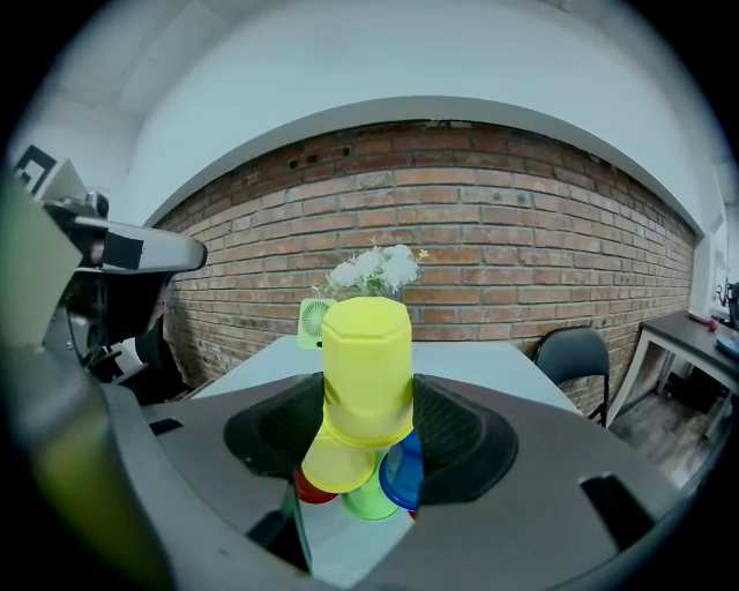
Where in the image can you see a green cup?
[372,502]

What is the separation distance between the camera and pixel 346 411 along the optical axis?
8.5 centimetres

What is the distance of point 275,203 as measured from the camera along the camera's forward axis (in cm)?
54.2

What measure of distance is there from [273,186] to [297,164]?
120mm

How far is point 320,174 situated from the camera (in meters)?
0.493

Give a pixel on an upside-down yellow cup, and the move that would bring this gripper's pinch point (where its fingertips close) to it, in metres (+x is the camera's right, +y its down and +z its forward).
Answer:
[367, 368], offset (0.006, -0.016, -0.024)

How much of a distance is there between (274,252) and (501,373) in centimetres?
77.5

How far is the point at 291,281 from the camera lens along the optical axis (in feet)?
1.901

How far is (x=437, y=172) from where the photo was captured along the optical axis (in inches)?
16.81

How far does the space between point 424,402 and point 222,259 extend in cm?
90.5

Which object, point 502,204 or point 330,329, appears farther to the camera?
point 502,204

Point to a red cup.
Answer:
(308, 491)

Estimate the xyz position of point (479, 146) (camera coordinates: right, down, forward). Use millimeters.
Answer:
(334, -444, 379)

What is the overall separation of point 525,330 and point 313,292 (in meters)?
0.718

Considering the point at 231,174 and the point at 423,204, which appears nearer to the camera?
the point at 423,204

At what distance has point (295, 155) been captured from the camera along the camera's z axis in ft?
1.618

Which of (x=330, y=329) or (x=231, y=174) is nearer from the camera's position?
(x=330, y=329)

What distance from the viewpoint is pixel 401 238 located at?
48.5 cm

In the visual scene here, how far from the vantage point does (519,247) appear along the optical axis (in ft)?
1.366

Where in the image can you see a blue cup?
[403,474]

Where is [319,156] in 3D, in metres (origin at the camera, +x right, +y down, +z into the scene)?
(-0.163, -0.453, 0.480)
